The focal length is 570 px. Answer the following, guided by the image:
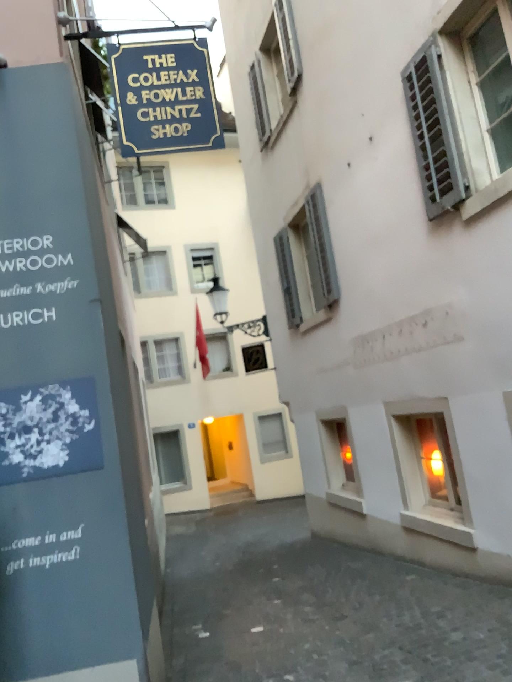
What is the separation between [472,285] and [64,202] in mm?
3105

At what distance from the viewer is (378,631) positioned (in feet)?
13.6

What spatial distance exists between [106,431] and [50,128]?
1.83 metres

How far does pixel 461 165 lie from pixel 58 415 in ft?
11.6

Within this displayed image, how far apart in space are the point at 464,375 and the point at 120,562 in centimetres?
316

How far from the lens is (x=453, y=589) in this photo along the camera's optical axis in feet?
16.0

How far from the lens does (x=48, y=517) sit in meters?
3.04

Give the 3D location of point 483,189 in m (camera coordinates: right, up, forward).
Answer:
(1.73, 1.10, 4.35)

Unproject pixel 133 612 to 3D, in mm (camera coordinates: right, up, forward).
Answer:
(-634, -1458, 2990)

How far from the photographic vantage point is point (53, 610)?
2.95 m

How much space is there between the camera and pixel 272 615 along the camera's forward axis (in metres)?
4.89

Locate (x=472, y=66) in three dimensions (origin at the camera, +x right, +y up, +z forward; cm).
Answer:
(170, 209, 447)

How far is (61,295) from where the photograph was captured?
128 inches

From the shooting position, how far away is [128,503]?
3.32 m

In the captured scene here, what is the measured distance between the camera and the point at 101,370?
319 centimetres

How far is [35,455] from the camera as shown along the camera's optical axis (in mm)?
3080

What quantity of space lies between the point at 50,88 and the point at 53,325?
4.77 feet
